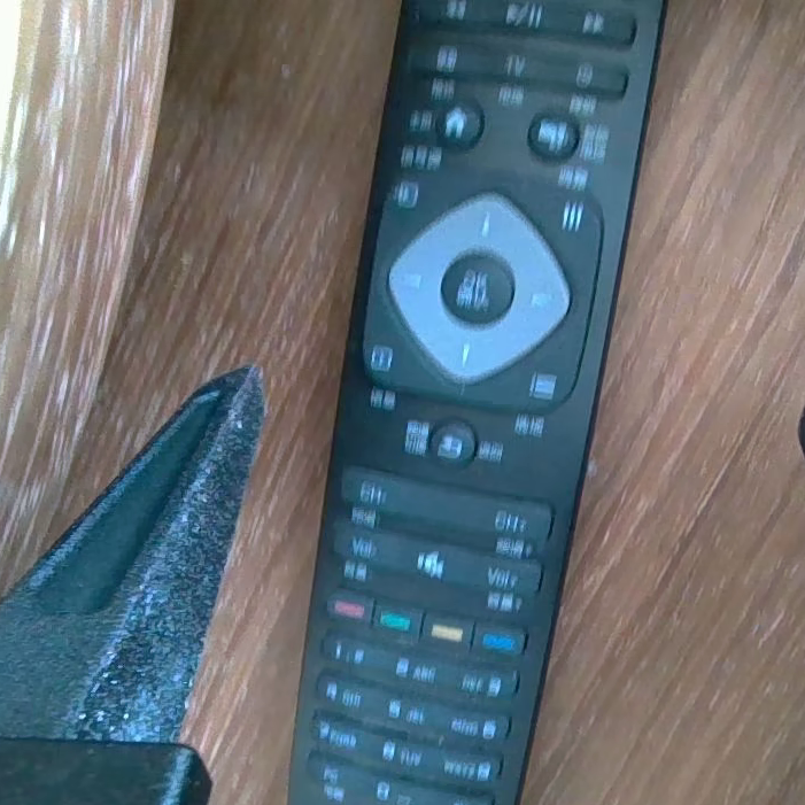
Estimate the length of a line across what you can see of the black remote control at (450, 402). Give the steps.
True size ≈ 4.9 cm
Edges: (341, 385), (591, 425)
Size in the image = √((591 − 341)² + (425 − 385)²) = 253 px
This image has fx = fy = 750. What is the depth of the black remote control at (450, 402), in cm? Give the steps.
Depth = focal length × true size / size in the image = 750 × 4.9 / 253 = 14.5 cm
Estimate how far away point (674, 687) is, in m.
0.158
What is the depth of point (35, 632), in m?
0.073
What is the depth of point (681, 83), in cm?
14.6
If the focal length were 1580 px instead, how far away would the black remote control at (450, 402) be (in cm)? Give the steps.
Depth = focal length × true size / size in the image = 1580 × 4.9 / 253 = 30.6 cm
